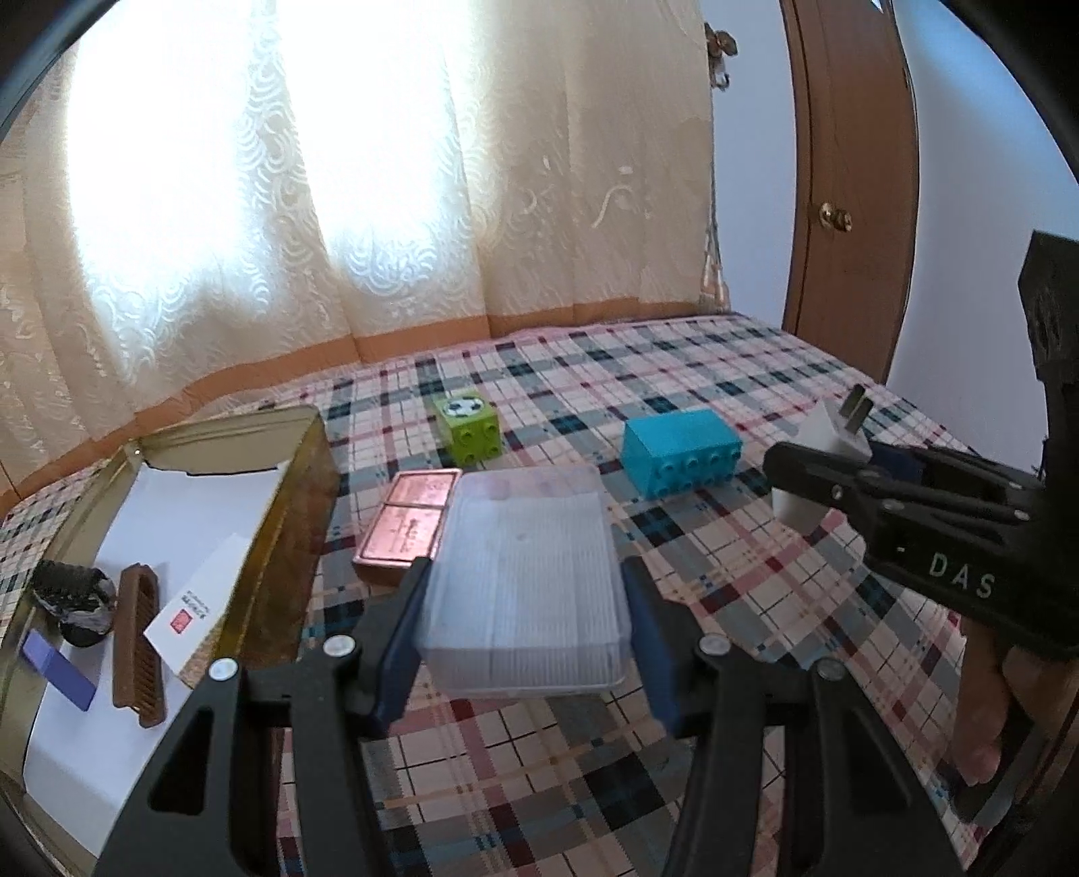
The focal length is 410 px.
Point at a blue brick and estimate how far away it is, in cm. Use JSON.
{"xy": [682, 452], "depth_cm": 21.2}
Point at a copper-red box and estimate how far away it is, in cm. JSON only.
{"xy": [408, 527], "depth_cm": 19.4}
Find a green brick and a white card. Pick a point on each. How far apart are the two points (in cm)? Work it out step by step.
Green brick: pixel (468, 428), depth: about 24.7 cm
White card: pixel (196, 607), depth: about 12.9 cm
Gap across the image: about 13.8 cm
Depth gap = 24.7 - 12.9 = 11.8 cm
Total distance = sqrt(gap across the image^2 + depth gap^2) = sqrt(13.8^2 + 11.8^2) = 18.2 cm
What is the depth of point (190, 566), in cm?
17.7
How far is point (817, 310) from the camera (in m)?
0.695
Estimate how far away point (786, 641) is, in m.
0.146
